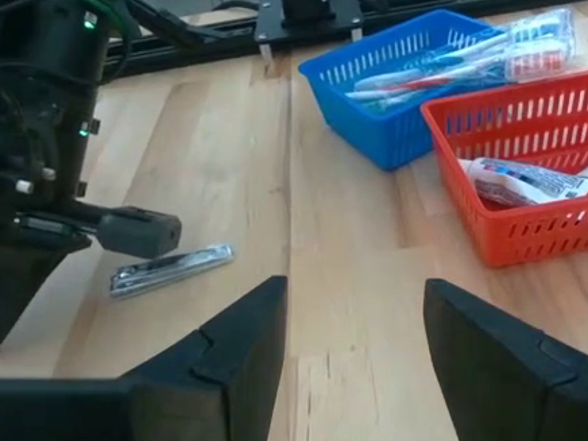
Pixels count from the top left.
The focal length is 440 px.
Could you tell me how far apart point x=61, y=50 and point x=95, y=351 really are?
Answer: Somewhere around 6.6 inches.
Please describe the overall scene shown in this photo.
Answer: The photo shows a wooden work surface with two plastic baskets, one blue and one red, holding packaged toothbrushes and a tube. A slim item in clear, shiny packaging lies on the surface near a black robotic arm on the left. Dark gripper fingers are visible along the lower edge.
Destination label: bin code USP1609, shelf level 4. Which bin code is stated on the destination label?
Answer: Bin code USP1609
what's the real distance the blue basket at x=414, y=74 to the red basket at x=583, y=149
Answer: Approximately 5.2 inches.
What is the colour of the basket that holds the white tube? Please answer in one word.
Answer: Red
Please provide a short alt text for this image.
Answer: A robot gripper faces a wooden table with two plastic baskets of toiletries and a slim packaged item.
